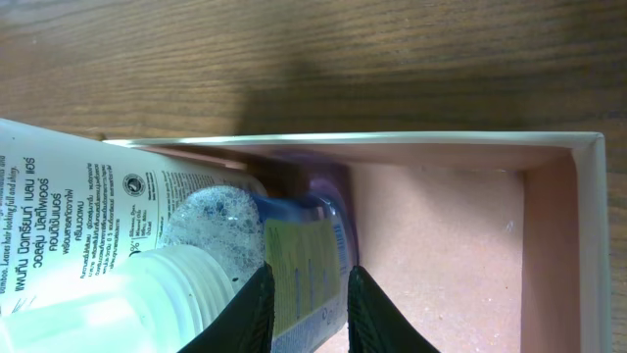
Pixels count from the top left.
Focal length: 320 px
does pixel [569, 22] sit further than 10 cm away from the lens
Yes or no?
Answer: yes
